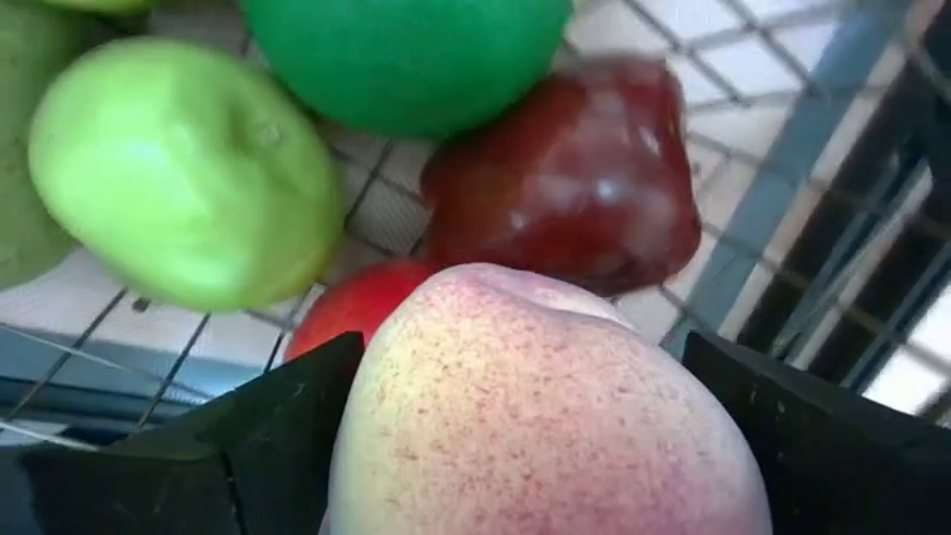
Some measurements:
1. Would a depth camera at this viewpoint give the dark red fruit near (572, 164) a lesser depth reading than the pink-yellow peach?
no
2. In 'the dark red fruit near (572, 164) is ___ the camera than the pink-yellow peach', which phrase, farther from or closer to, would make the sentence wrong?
closer to
